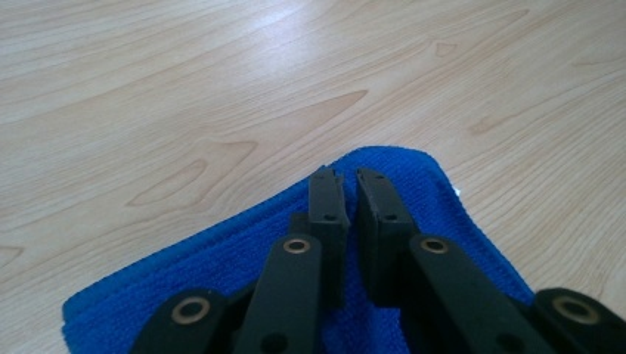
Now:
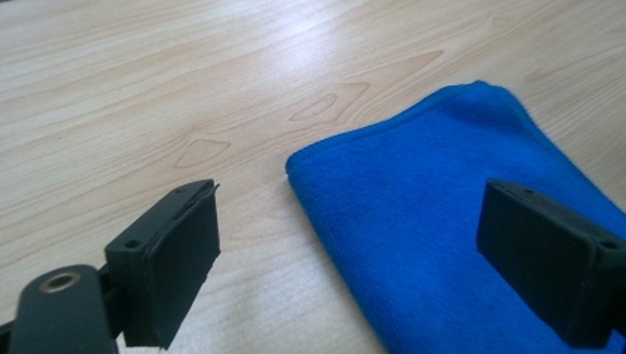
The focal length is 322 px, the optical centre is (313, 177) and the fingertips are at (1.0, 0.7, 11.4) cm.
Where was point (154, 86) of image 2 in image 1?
out of view
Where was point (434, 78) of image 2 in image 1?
[350, 132]
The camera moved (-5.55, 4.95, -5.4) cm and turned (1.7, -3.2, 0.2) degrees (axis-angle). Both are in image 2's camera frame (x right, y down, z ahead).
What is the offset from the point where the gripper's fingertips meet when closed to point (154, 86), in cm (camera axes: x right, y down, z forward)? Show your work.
Same point in image 1: out of view, so can't triangulate
Estimated depth ≈ 19.5 cm
Right of the camera = (x - centre x) × depth / focal length = (154 - 313) × 19.5 / 322 = -9.6 cm
Down from the camera = (y - centre y) × depth / focal length = (86 - 177) × 19.5 / 322 = -5.5 cm
From the fingertips = (right, down, depth) - fingertips = (-9.6, -5.5, 19.5) - (1.0, 0.7, 11.4) = (-10.6, -6.2, 8.1) cm
Between the fingers? no
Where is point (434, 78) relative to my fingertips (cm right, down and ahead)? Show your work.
Same point in image 1: (350, 132)
Lens distortion: small
With the camera's turn undone = (350, 132) rotated by (-1.7, 3.2, -0.2) degrees = (368, 141)
Disparity in x = 368 - 434 = -66 px
Pixels from centre = 368 - 313 = 55 px
Depth = (focal length × move right - pixels from centre × move ahead) / disparity = (322 × (-5.55) - 55 × (-5.4)) / (-66) = (-1787.1 - (-297)) / (-66) = -1490.1 / (-66) = 22.6 cm
Right of the camera = (x - centre x) × depth / focal length = (434 - 313) × 22.6 / 322 = 8.5 cm
Down from the camera = (y - centre y) × depth / focal length = (78 - 177) × 22.6 / 322 = -6.9 cm
From the fingertips = (right, down, depth) - fingertips = (8.5, -6.9, 22.6) - (1.0, 0.7, 11.4) = (7.5, -7.6, 11.2) cm
Between the fingers? no
